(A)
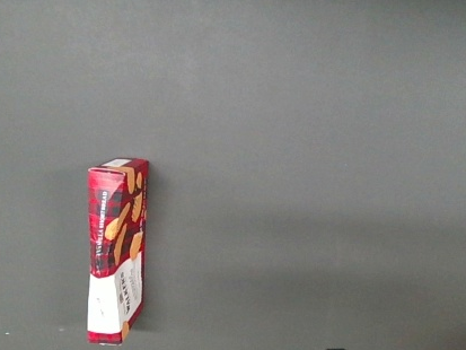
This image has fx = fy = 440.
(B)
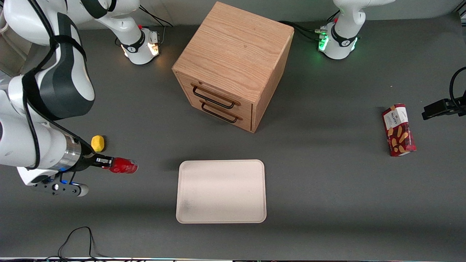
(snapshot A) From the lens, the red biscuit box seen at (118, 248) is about 19.4 inches away.
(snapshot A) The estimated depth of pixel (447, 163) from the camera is 21.1 inches.
